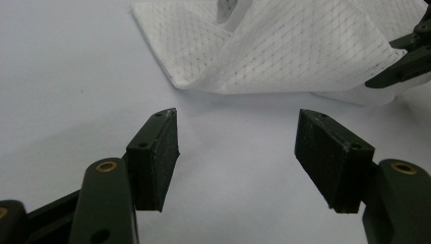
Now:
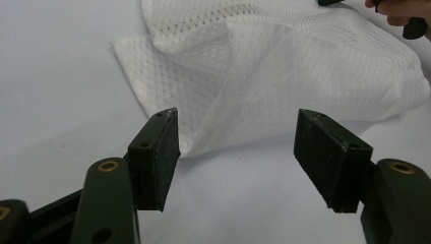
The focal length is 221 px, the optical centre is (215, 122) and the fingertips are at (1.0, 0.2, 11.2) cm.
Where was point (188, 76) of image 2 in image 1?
[206, 36]
